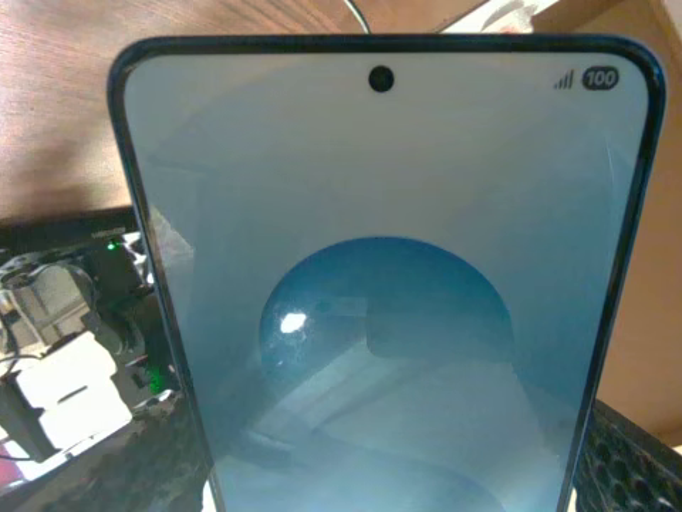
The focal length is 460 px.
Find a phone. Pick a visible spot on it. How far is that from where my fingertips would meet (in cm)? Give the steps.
Where the fingertips would meet: at (394, 420), depth ≈ 9.5 cm
Phone: at (390, 179), depth ≈ 6.6 cm
Forward = object depth - fingertip depth = 6.6 - 9.5 = -2.9 cm
Right of the fingertips ≈ 0.0 cm
Down from the fingertips ≈ -4.5 cm
Straight-line distance = √(forward² + right² + down²) = √((-2.9)² + 0.0² + (-4.5)²) = 5.4 cm
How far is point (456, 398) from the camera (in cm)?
8.2
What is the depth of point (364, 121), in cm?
6.3
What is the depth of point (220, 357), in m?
0.078
